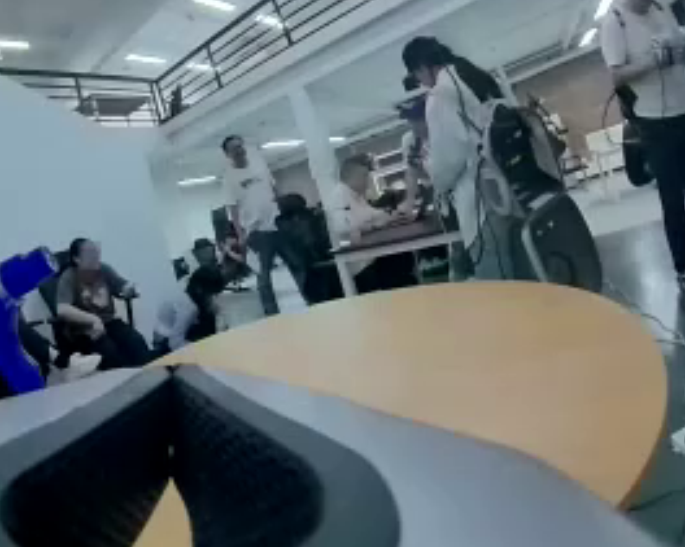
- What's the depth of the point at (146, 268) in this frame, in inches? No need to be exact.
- approx. 103 in
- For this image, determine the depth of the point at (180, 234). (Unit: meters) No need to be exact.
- approx. 4.48 m
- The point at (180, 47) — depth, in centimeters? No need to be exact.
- approx. 489 cm
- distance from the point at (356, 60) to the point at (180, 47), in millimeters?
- approx. 3522 mm
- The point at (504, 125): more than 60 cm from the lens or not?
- yep
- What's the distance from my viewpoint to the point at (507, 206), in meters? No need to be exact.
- approx. 1.38 m
